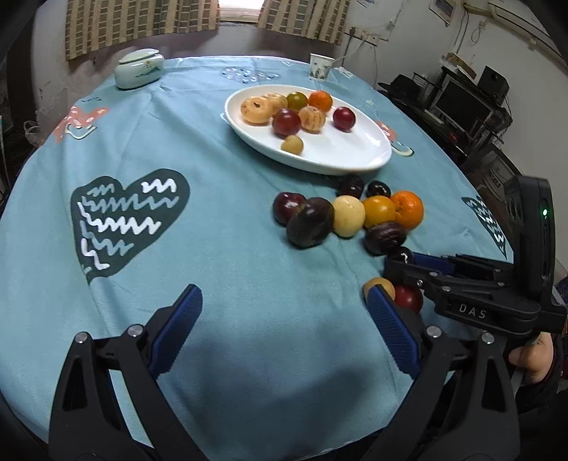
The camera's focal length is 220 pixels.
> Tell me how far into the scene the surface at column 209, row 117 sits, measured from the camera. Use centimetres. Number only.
29.4
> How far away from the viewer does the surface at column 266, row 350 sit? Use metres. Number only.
0.132
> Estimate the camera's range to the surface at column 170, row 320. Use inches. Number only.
3.0
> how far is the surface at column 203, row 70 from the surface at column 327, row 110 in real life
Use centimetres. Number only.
38.3
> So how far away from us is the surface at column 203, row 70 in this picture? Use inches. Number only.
17.8
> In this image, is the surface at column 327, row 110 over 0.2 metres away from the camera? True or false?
true
